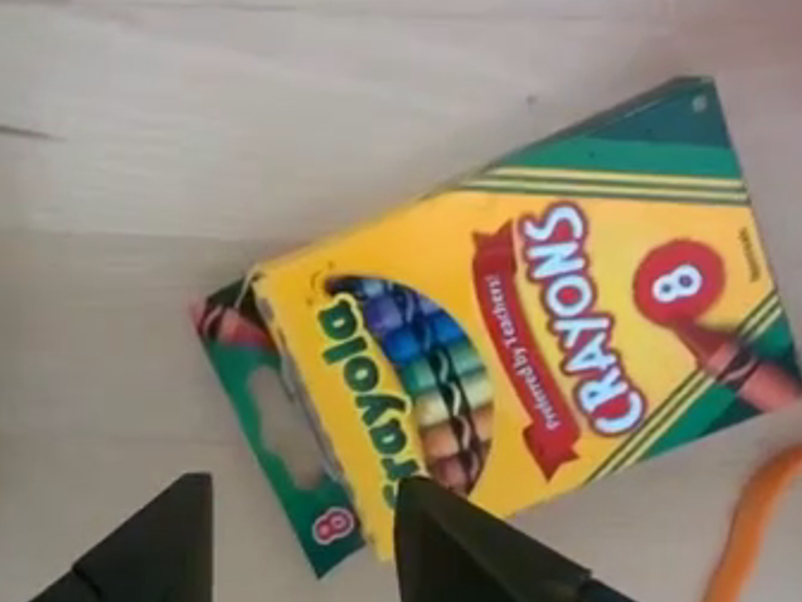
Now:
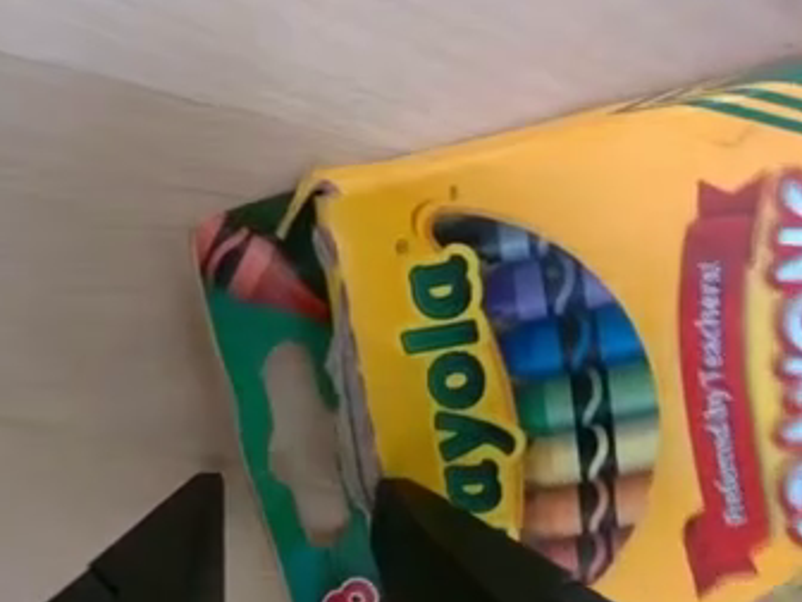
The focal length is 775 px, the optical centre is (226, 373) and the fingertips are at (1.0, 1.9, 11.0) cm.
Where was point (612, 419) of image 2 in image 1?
[458, 377]
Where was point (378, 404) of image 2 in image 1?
[318, 398]
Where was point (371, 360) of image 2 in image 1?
[307, 372]
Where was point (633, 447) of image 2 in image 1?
[476, 391]
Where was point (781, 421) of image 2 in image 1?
[563, 359]
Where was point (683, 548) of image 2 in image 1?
[527, 449]
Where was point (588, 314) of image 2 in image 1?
[426, 319]
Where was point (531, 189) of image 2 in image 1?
[376, 255]
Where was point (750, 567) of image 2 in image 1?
[574, 454]
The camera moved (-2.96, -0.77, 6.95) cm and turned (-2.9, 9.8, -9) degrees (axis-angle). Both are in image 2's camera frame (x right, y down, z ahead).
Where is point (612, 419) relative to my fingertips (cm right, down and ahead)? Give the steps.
Match in image 1: (458, 377)
Lens distortion: small
Corrected for the turn = (458, 377) rotated by (2.9, -9.8, 9) degrees = (319, 363)
Disparity in x = 319 - 612 = -293 px
Pixels from centre = 319 - 226 = 93 px
Depth = (focal length · move right - pixels from centre · move ahead) / disparity = (775 · (-2.96) - 93 · 6.95) / (-293) = (-2294 - 646.35) / (-293) = -2940.35 / (-293) = 10.0 cm
Right of the camera = (x - centre x) · depth / focal length = (612 - 226) · 10.0 / 775 = 5.0 cm
Down from the camera = (y - centre y) · depth / focal length = (419 - 373) · 10.0 / 775 = 0.6 cm
Offset = (right, down, depth) - fingertips = (5.0, 0.6, 10.0) - (1.0, 1.9, 11.0) = (4.0, -1.3, -1.0) cm
Between the fingers? maybe
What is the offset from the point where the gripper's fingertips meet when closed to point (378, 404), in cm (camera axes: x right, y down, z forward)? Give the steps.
Match in image 1: (318, 398)
Lens distortion: small
Corrected for the turn = (318, 398) rotated by (2.9, -9.8, 9) degrees = (184, 362)
Disparity in x = 184 - 378 = -194 px
Pixels from centre = 184 - 226 = -42 px
Depth = (focal length · move right - pixels from centre · move ahead) / disparity = (775 · (-2.96) - (-42) · 6.95) / (-194) = (-2294 - (-291.9)) / (-194) = -2002.1 / (-194) = 10.3 cm
Right of the camera = (x - centre x) · depth / focal length = (378 - 226) · 10.3 / 775 = 2.0 cm
Down from the camera = (y - centre y) · depth / focal length = (404 - 373) · 10.3 / 775 = 0.4 cm
Offset = (right, down, depth) - fingertips = (2.0, 0.4, 10.3) - (1.0, 1.9, 11.0) = (1.0, -1.5, -0.7) cm
Between the fingers? maybe
